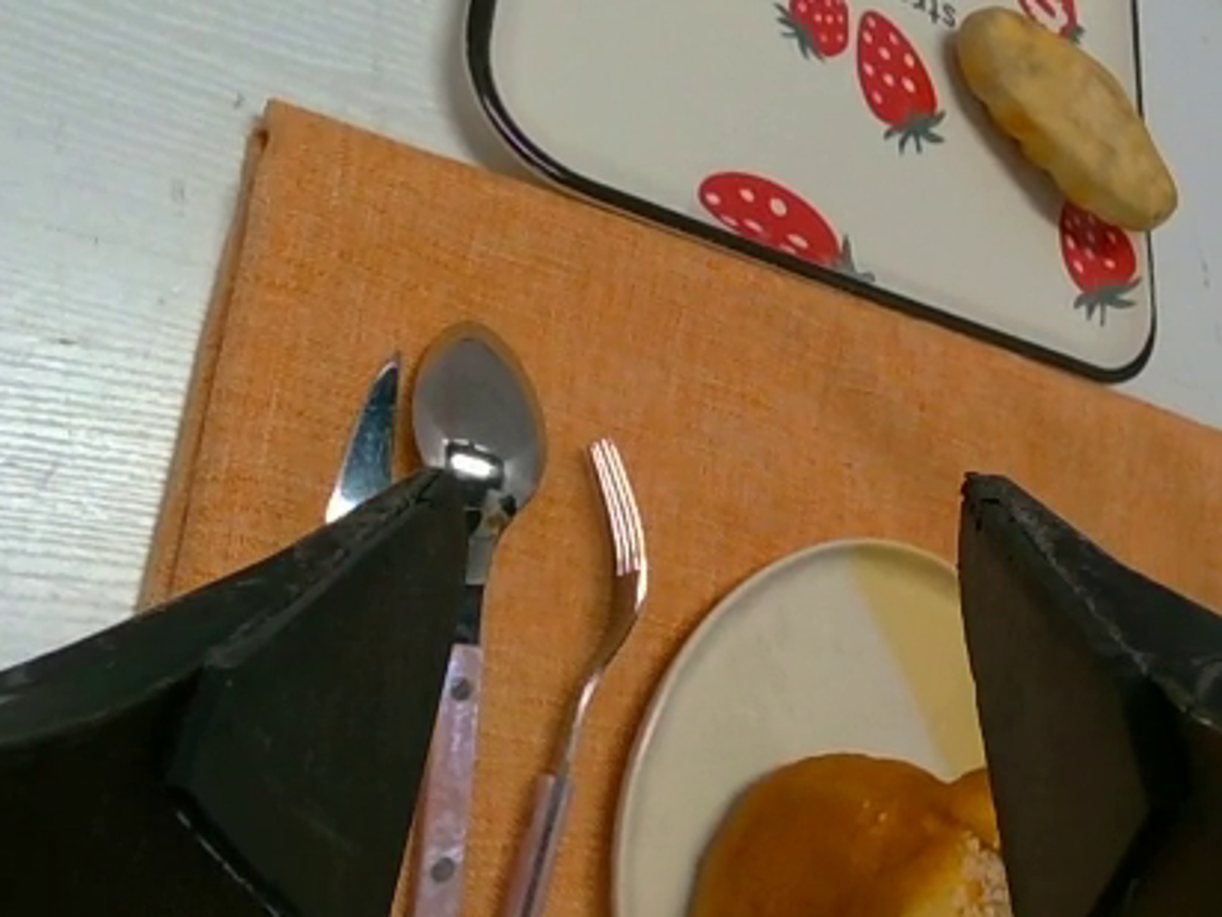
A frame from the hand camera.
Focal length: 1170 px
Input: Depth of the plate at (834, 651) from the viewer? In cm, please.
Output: 40.1 centimeters
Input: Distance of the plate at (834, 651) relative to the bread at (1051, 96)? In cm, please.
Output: 26.8 centimeters
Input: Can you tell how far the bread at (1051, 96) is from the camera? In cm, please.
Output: 51.6 centimeters
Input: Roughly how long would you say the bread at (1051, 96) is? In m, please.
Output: 0.131 meters
